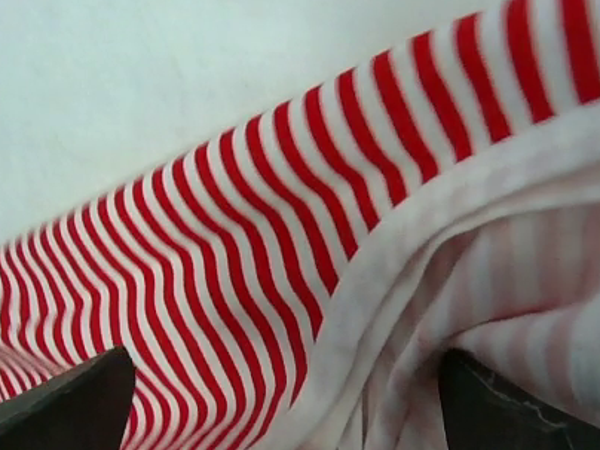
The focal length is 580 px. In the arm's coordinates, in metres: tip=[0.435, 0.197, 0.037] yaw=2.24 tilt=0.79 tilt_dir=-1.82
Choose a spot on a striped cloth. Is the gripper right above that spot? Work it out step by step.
Striped cloth: pixel (516, 189)
Where the gripper would land: (315, 348)
Offset right in the image ≈ 0.051 m
Offset up in the image ≈ 0.047 m
Image right, in the arm's axes = (cos(yaw), sin(yaw)) = (cos(2.24), sin(2.24)) = (-0.620, 0.784)
Image up, in the arm's axes = (-sin(yaw), cos(yaw)) = (-0.784, -0.620)
Move = offset right × image right + offset up × image up = 0.051 × (-0.620, 0.784) + 0.047 × (-0.784, -0.620) = (-0.068, 0.011) m
New position = tip + move = (0.435, 0.197) + (-0.068, 0.011) = (0.367, 0.208) m
Distance to move = √((-0.068)² + 0.011²) = 0.069 m
Lined up (within 0.02 m)? 0.069 ≥ 0.02, so no
